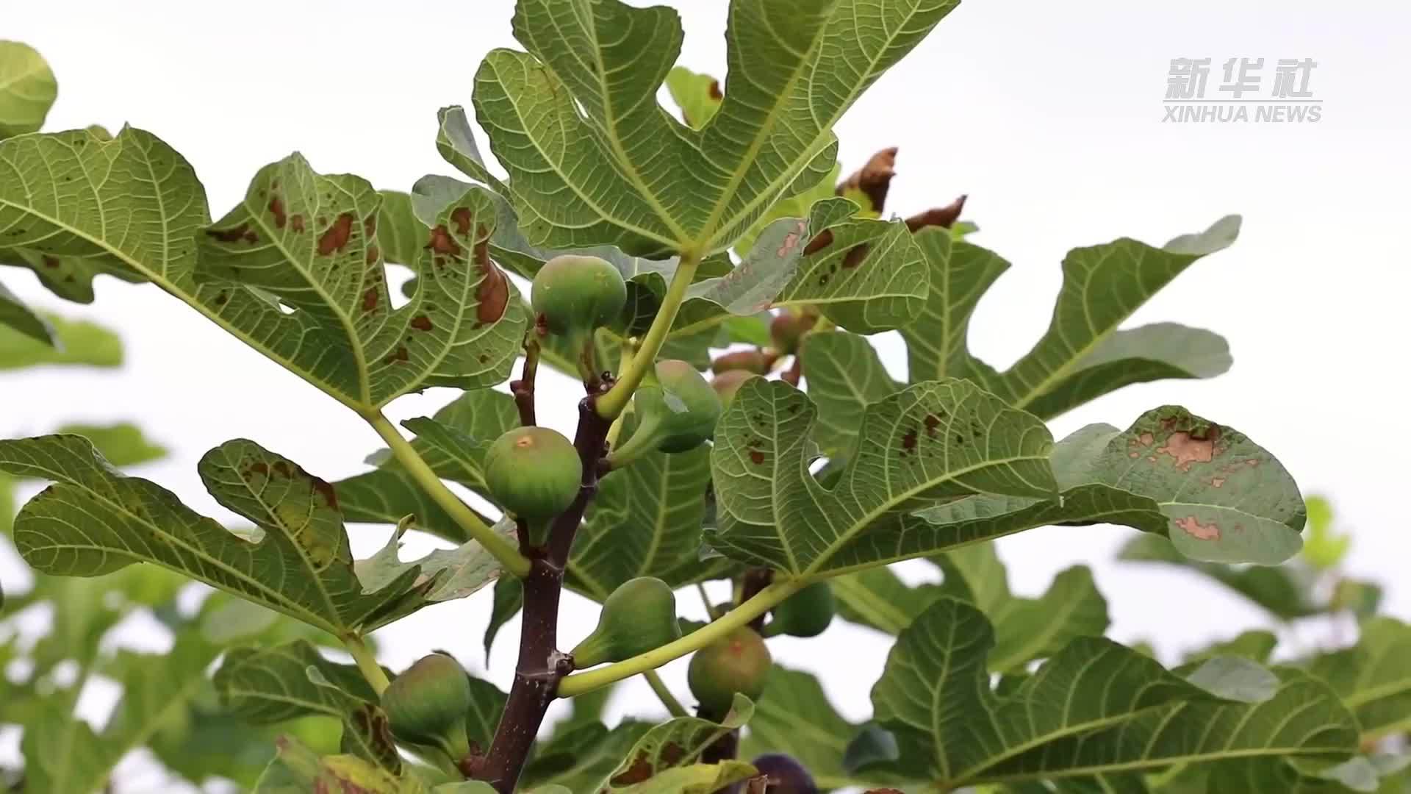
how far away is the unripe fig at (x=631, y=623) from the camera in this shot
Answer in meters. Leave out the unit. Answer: 0.768
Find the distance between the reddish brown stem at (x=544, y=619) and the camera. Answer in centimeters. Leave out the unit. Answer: 74.9
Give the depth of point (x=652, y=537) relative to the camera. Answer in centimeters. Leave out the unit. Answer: 94.5
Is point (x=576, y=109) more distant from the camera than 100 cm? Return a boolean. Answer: false
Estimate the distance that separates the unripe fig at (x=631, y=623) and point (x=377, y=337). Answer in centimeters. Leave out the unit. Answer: 13.1
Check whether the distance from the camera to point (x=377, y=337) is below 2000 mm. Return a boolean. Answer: true
